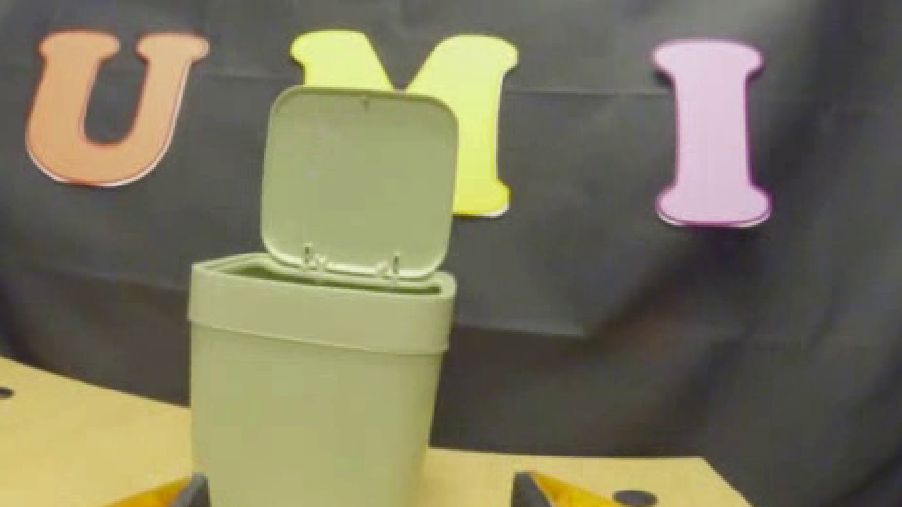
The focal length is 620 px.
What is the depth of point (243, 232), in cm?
91.8
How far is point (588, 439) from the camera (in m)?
0.806
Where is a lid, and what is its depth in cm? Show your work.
Location: (360, 152)
Edges: (265, 174), (451, 189)
Span in the image = sqrt((451 - 265)^2 + (189 - 174)^2) = 187 px
Actual span: about 18.9 cm
Depth = focal length * actual span / span in the image = 620 * 18.9 / 187 = 62.7 cm
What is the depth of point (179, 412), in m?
0.833
